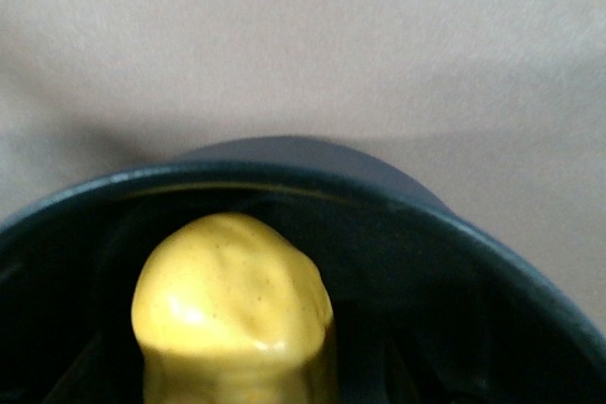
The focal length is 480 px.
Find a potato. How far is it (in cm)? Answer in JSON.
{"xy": [232, 323], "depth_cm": 12.4}
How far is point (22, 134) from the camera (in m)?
0.176
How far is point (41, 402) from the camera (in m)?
0.113
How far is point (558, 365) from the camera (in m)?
0.109
